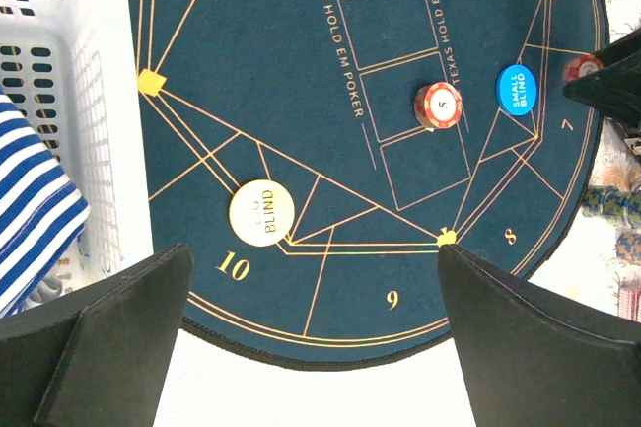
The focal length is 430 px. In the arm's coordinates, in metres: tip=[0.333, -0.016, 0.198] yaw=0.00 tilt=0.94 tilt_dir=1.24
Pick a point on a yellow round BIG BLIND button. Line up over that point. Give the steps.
Yellow round BIG BLIND button: pixel (260, 214)
Where the gripper would land: (221, 218)
Error right in the picture ≈ 0.029 m
Error up in the picture ≈ 0.002 m
Picture right, in the arm's axes = (cos(yaw), sin(yaw)) = (cos(0.00), sin(0.00)) = (1.000, 0.000)
Picture up, in the arm's axes = (-sin(yaw), cos(yaw)) = (0.000, 1.000)
Move = error right × picture right + error up × picture up = 0.029 × (1.000, 0.000) + 0.002 × (0.000, 1.000) = (0.029, 0.002) m
Target = tip + move = (0.333, -0.016) + (0.029, 0.002) = (0.362, -0.014) m
Distance to move = √(0.029² + 0.002²) = 0.029 m
Lined up to begin with (within 0.02 m)? 0.029 ≥ 0.02, so no
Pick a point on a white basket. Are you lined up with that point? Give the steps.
White basket: pixel (34, 7)
Where the gripper would land: (221, 218)
Error right in the picture ≈ -0.113 m
Error up in the picture ≈ 0.126 m
Picture right, in the arm's axes = (cos(yaw), sin(yaw)) = (cos(0.00), sin(0.00)) = (1.000, 0.000)
Picture up, in the arm's axes = (-sin(yaw), cos(yaw)) = (0.000, 1.000)
Move = error right × picture right + error up × picture up = -0.113 × (1.000, 0.000) + 0.126 × (0.000, 1.000) = (-0.113, 0.126) m
Target = tip + move = (0.333, -0.016) + (-0.113, 0.126) = (0.220, 0.110) m
Distance to move = √((-0.113)² + 0.126²) = 0.169 m
Lined up (within 0.02 m)? 0.169 ≥ 0.02, so no
